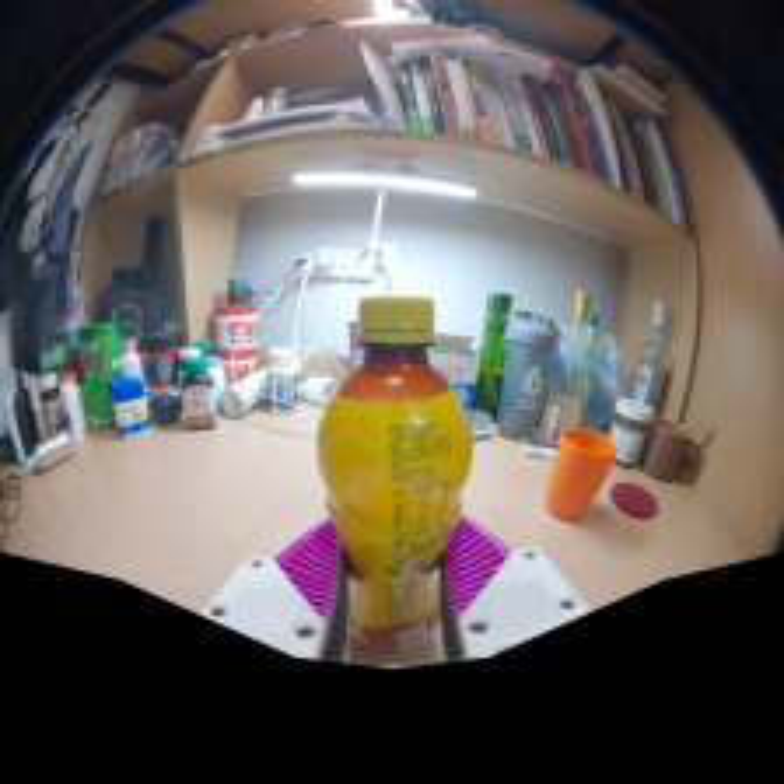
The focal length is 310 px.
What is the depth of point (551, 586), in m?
0.069
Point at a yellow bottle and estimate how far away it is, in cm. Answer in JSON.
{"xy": [397, 446], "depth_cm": 8.4}
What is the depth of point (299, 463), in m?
0.375
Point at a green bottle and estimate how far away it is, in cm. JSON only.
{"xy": [495, 337], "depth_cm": 55.0}
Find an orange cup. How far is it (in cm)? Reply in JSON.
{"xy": [582, 460], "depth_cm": 26.6}
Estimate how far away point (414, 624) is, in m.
0.118
